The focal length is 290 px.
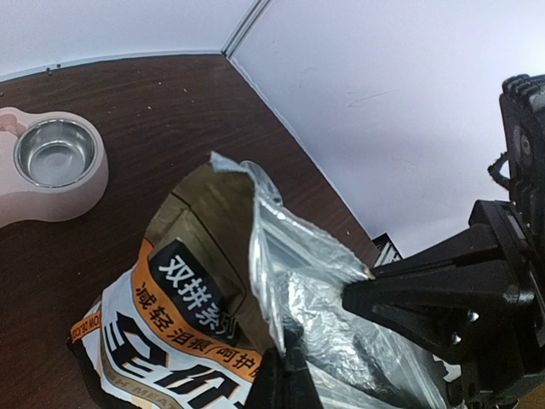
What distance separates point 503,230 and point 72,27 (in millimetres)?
662

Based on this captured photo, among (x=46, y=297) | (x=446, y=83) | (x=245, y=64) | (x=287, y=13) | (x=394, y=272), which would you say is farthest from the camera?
(x=245, y=64)

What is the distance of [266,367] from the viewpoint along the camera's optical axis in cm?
7.7

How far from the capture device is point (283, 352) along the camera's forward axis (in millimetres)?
85

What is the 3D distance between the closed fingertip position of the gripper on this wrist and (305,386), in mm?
27

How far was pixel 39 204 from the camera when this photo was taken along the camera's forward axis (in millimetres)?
266

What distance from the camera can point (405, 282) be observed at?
11.6 centimetres

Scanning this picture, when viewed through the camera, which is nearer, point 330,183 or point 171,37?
point 171,37

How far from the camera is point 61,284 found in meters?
0.271

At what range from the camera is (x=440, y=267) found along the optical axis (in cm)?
11.6

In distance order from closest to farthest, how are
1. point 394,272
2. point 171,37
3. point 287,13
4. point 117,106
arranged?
point 394,272
point 117,106
point 171,37
point 287,13

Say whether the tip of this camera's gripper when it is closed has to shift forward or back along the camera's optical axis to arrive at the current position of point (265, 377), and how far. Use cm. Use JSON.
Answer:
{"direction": "back", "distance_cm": 2.1}

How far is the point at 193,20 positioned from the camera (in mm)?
574

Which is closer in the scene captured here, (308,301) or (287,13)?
(308,301)

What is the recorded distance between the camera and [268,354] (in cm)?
8.4

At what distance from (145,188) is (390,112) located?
548 mm

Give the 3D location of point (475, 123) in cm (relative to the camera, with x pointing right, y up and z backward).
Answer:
(43.2, 19.6, -51.2)

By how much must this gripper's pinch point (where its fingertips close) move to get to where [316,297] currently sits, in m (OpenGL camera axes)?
(0.016, 0.014, -0.034)

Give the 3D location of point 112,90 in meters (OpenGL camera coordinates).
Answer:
(-0.315, 0.230, -0.445)

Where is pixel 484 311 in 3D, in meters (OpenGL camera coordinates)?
(0.085, -0.041, -0.094)

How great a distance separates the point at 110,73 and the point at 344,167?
1.959 feet

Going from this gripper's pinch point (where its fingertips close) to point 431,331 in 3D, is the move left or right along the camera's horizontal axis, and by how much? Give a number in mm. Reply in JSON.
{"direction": "right", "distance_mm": 76}

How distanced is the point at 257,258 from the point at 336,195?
25.32 inches

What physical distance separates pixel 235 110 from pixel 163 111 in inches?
7.20

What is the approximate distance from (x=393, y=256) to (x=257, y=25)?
0.750 m

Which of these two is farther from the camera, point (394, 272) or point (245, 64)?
point (245, 64)

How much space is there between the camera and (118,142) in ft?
1.341
